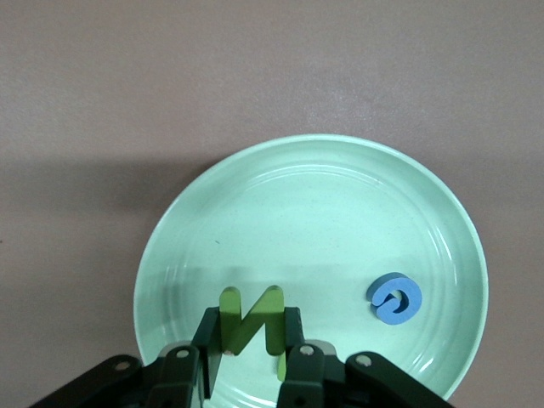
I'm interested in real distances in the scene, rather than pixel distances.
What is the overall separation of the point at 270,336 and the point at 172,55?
0.504 feet

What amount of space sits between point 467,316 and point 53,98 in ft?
0.87

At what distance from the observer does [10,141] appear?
0.594 ft

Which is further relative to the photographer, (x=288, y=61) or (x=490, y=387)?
(x=490, y=387)

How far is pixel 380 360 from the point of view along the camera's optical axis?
0.355ft

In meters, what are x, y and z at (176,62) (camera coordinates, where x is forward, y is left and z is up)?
(0.179, 0.054, 0.078)

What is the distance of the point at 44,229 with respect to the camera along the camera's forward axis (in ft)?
0.62

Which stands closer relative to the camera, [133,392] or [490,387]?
[133,392]

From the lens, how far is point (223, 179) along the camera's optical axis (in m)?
0.18

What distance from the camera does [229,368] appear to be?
204 millimetres

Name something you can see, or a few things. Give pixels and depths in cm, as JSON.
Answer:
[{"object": "mint plate", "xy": [310, 205], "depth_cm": 19.1}, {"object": "blue letter", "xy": [395, 299], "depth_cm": 19.8}]

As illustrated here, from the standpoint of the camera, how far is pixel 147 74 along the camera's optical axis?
17.9 cm

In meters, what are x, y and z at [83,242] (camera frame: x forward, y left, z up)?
(0.193, 0.112, -0.022)

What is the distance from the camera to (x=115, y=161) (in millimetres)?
186

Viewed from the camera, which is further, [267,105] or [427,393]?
[267,105]

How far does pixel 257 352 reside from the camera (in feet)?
0.67

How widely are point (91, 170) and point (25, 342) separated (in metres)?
0.12

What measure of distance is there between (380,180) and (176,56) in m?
0.13
